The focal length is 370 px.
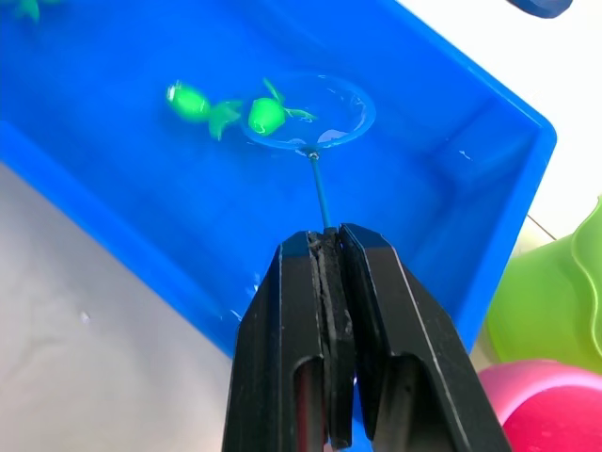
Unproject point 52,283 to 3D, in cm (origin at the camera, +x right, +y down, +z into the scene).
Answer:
(-11.7, 2.9, 17.1)

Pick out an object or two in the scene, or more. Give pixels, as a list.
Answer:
- net [310,112]

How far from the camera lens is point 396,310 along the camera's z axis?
0.06 meters

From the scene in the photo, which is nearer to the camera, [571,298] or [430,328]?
[430,328]

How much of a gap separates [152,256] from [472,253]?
5.49 inches

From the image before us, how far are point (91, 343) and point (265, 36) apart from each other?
203 millimetres

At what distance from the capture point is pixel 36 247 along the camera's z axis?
6.86 inches

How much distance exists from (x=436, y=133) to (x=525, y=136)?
0.05 m

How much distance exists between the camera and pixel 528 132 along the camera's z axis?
8.09 inches

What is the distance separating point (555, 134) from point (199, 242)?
203 millimetres

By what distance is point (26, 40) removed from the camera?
0.20 metres

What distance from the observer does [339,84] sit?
0.23 meters

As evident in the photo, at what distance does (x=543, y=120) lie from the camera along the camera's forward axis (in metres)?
0.20

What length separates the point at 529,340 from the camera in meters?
0.20

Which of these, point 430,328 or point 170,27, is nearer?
point 430,328

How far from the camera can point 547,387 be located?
125 mm

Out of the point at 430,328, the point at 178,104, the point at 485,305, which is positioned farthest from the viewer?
the point at 178,104

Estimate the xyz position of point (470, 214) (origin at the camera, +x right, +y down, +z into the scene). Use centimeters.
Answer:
(9.6, -0.5, 20.8)
